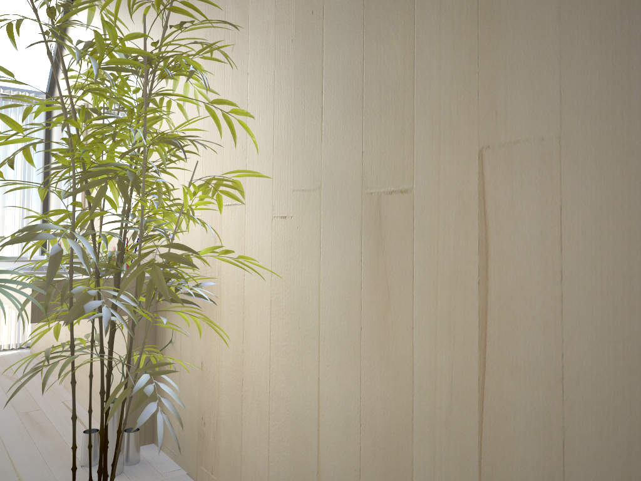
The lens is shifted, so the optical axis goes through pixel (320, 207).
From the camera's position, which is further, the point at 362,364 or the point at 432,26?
the point at 362,364

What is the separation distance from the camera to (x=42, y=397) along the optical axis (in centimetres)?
326

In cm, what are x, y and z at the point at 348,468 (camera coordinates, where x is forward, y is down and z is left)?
(145, 68, -7)

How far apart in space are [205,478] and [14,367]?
99.0 inches

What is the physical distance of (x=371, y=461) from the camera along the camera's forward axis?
1.38m

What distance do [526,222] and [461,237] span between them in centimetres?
16

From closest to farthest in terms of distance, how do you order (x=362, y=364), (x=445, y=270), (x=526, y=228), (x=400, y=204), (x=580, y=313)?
(x=580, y=313) → (x=526, y=228) → (x=445, y=270) → (x=400, y=204) → (x=362, y=364)

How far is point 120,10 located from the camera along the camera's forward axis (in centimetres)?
325

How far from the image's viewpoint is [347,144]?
1506mm

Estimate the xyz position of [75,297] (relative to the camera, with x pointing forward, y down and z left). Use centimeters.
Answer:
(239, 39, 106)

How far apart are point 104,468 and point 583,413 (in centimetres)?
117

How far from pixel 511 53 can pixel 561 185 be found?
0.95 ft

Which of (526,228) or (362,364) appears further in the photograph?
(362,364)

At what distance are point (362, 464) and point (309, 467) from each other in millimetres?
246

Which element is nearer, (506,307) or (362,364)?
(506,307)

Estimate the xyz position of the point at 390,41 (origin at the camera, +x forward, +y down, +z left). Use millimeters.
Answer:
(1383, -413, -176)

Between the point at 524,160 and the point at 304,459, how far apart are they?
1.08 m

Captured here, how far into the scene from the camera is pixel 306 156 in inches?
65.4

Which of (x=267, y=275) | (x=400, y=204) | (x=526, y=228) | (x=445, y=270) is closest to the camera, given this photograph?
(x=526, y=228)

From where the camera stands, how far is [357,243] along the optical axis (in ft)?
4.78

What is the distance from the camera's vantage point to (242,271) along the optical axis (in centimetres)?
195

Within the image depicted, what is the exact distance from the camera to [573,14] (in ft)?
3.28

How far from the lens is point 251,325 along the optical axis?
1.89m
